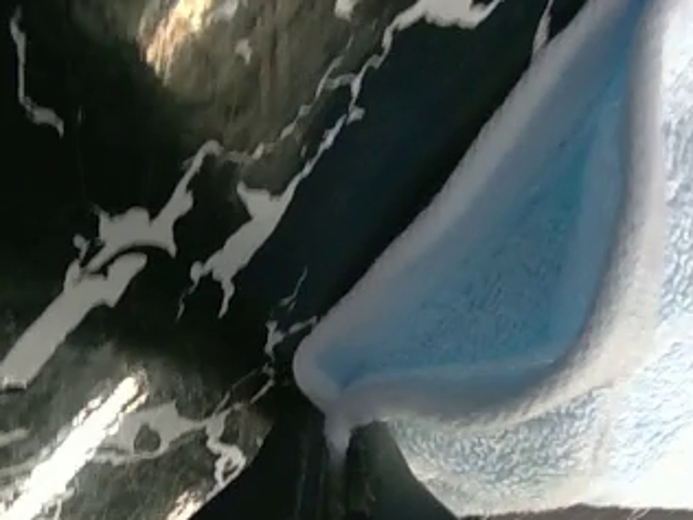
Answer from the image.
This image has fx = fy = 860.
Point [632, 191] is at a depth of 12.7 centimetres.
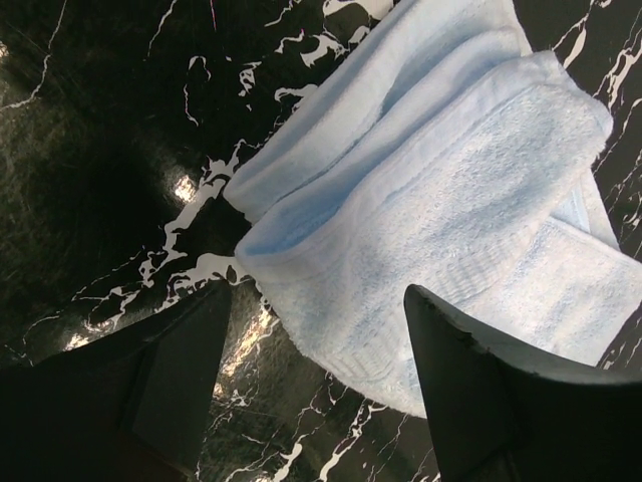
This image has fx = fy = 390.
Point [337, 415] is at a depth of 22.6 centimetres.
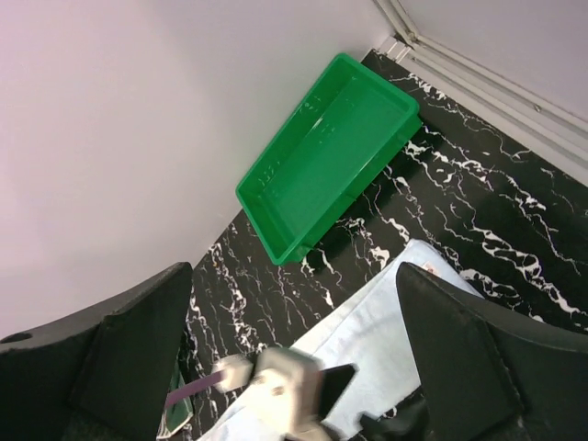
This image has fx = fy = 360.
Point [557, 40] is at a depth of 37.5 centimetres.
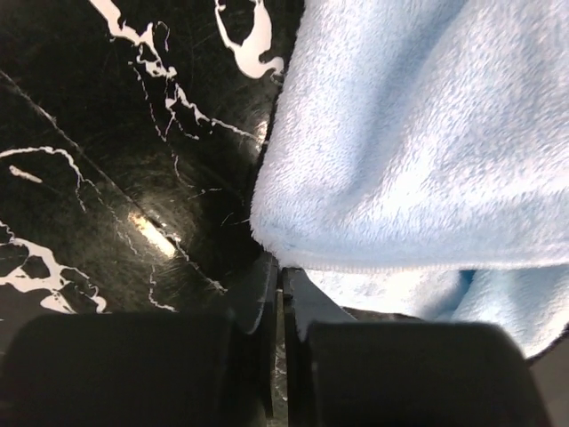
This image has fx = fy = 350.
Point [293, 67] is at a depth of 12.5 centimetres.
